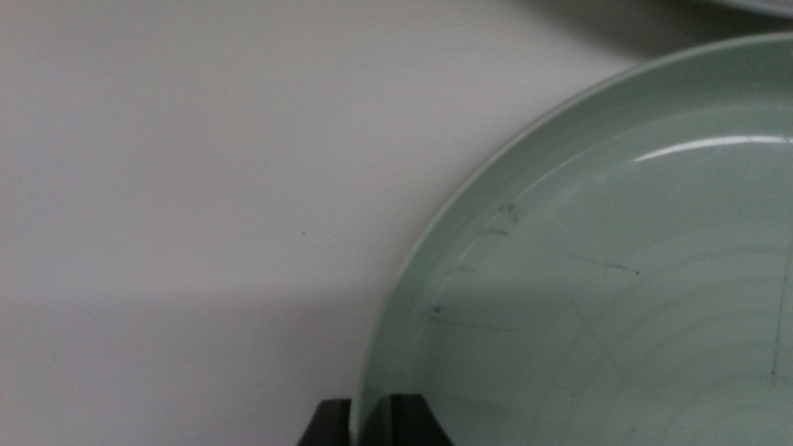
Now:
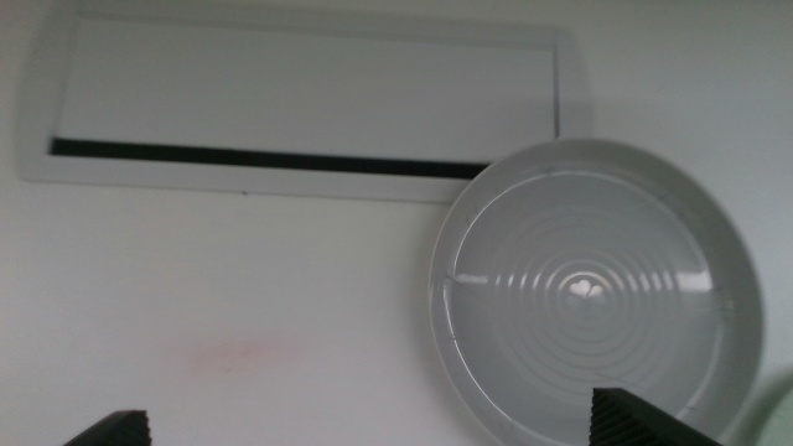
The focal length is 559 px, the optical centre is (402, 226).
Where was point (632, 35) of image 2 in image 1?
out of view
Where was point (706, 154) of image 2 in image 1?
out of view
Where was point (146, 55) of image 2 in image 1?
out of view
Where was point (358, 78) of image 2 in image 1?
out of view
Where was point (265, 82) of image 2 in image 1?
out of view
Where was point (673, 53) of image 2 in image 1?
out of view
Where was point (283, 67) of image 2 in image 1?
out of view
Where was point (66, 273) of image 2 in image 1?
out of view
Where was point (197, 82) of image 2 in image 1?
out of view
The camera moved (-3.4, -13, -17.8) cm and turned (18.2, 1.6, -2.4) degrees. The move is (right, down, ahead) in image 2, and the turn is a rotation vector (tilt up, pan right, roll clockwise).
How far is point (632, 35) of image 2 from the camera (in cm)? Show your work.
Same point in image 1: out of view, so can't triangulate
Depth ≈ 37.8 cm
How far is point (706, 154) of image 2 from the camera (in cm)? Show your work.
Same point in image 1: out of view, so can't triangulate
Depth ≈ 35.8 cm
